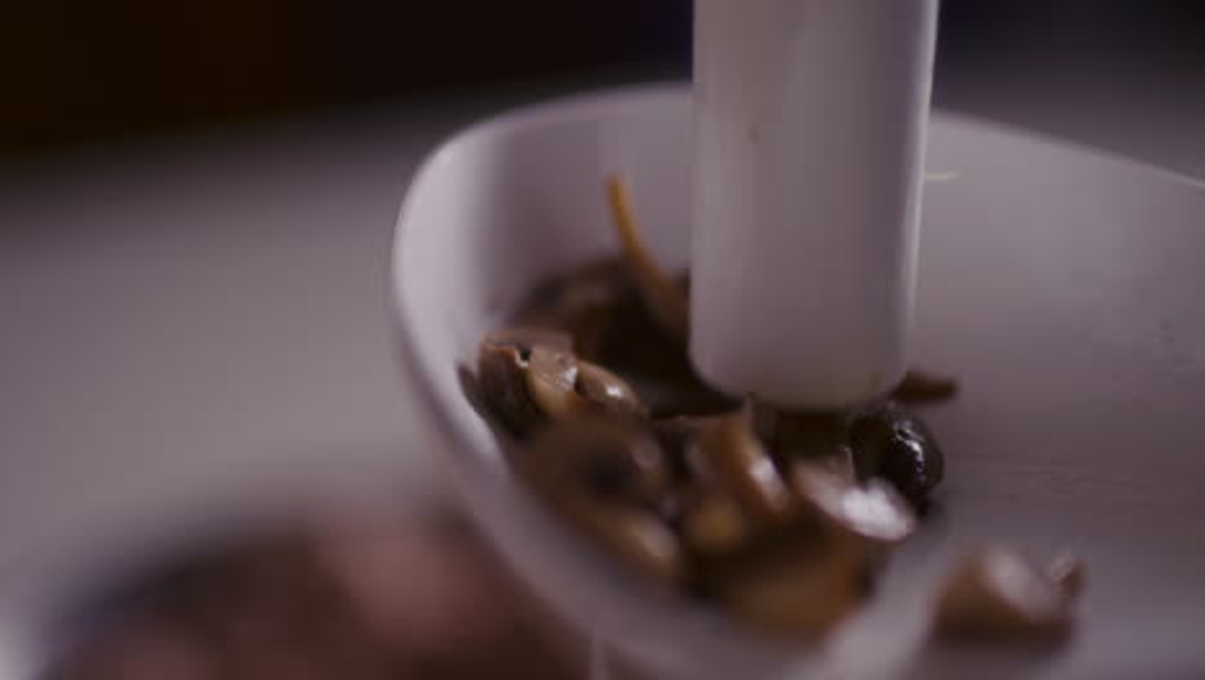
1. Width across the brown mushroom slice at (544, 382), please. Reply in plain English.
From the image, the width of the brown mushroom slice at (544, 382) is estimated at 0.7 inches.
